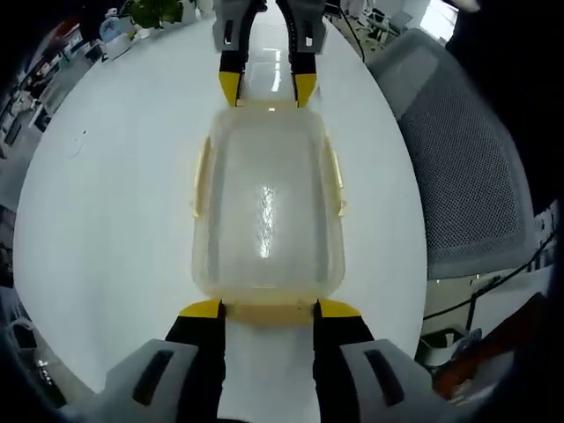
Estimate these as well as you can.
<question>Does the camera see the spot at [131, 218] at a greater distance than the spot at [217, 115]?</question>
<answer>no</answer>
<question>How far back from the lens is the spot at [161, 275]? Report lengths in centimeters.</question>
<answer>approximately 15.2 cm</answer>
<question>How far does the spot at [188, 159] sit from the spot at [340, 223]? Report lengths in centimeters.</question>
<answer>approximately 17.6 cm</answer>
<question>Taking 10 cm as the threshold, is the spot at [340, 223] beyond it from the camera?</question>
<answer>yes</answer>
<question>What's the distance from my viewpoint to the spot at [188, 159]? Report lengths in centimeters.</question>
<answer>approximately 18.7 cm</answer>
<question>Depth of the spot at [151, 208] from the viewer? Report lengths in centimeters.</question>
<answer>approximately 16.9 cm</answer>
<question>What depth would a depth sensor at the camera report for the spot at [285, 147]? Report lengths in centimeters.</question>
<answer>approximately 18.5 cm</answer>
